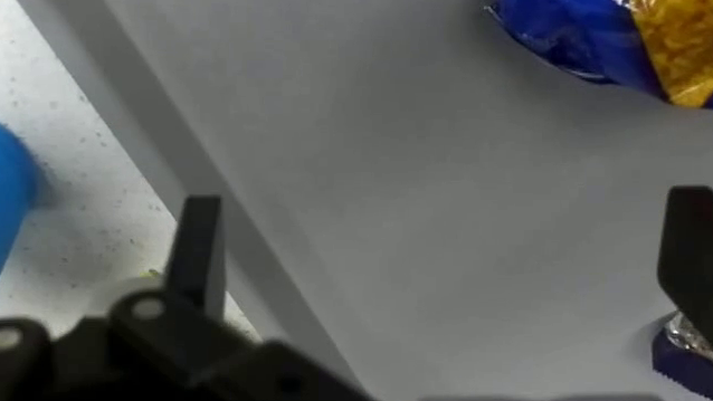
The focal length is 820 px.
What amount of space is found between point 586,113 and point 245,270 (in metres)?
0.145

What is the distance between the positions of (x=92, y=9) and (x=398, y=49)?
0.350ft

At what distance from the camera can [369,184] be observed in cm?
31.4

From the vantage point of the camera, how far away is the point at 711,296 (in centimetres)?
14.7

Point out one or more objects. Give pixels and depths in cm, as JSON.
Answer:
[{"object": "grey tray", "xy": [350, 19], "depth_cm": 27.0}]

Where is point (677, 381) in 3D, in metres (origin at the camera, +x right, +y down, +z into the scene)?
(0.125, 0.070, 0.338)

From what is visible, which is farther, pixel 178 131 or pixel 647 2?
pixel 178 131

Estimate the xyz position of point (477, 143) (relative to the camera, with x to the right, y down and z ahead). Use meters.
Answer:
(0.043, -0.021, 0.296)

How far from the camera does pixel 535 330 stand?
35.3 cm

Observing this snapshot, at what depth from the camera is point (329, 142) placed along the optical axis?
0.304 metres

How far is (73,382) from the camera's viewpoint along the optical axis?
0.350ft

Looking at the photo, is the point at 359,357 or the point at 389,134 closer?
the point at 389,134

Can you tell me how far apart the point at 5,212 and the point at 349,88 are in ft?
0.460

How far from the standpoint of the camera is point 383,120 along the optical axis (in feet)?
0.965

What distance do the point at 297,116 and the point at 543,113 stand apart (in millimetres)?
87

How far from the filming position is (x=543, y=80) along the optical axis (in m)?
0.277

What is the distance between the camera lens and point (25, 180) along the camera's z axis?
0.323 meters

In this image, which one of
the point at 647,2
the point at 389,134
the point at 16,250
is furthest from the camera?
the point at 16,250
